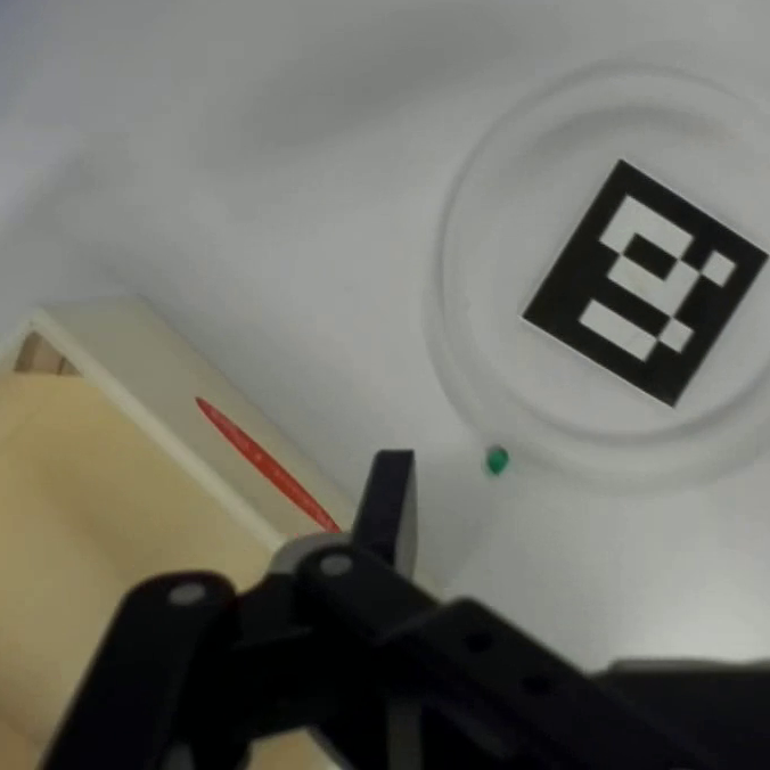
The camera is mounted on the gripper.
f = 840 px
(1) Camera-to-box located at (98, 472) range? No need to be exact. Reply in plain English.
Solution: From where the picture was taken, the box located at (98, 472) is about 256 millimeters away.
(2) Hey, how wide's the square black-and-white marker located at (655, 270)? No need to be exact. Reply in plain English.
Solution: Side to side, the width of the square black-and-white marker located at (655, 270) is about 56 millimeters.
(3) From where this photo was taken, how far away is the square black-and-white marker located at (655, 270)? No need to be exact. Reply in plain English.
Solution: From where the picture was taken, the square black-and-white marker located at (655, 270) is about 258 millimeters away.
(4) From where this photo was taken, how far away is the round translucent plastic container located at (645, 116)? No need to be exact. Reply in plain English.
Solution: The depth of the round translucent plastic container located at (645, 116) is 250 millimeters.
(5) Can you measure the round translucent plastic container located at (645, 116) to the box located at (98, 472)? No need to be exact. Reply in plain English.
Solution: Going straight from the round translucent plastic container located at (645, 116) to the box located at (98, 472) covers 198 millimeters.
